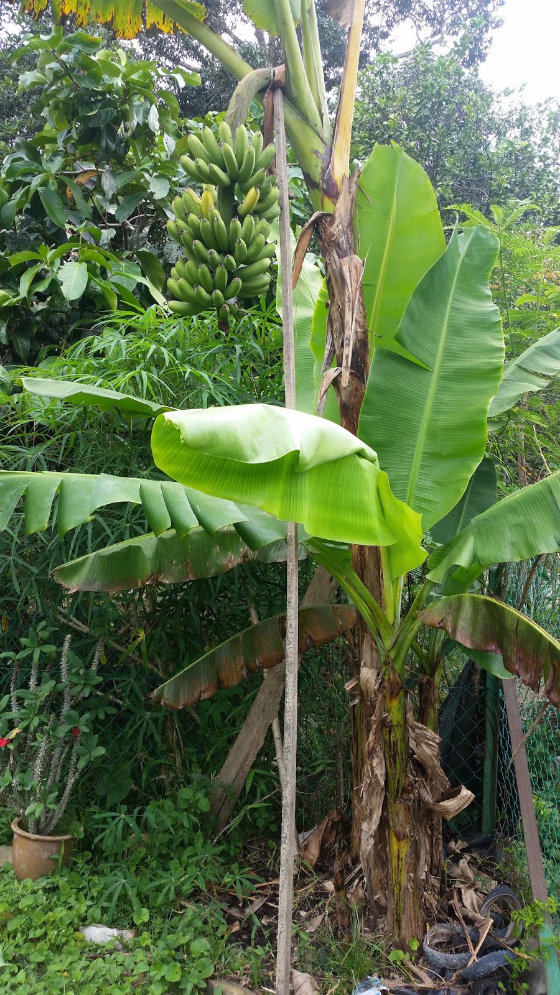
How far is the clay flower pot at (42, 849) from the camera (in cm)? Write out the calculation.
Opposite edges: (20, 819), (20, 879)
Actual size ≈ 24.9 cm
Apparent size = 879 − 819 = 60 px
Focal length ≈ 620 px
Distance from the camera = focal length × actual size ÷ apparent size = 620 × 24.9 ÷ 60 = 257.3 cm
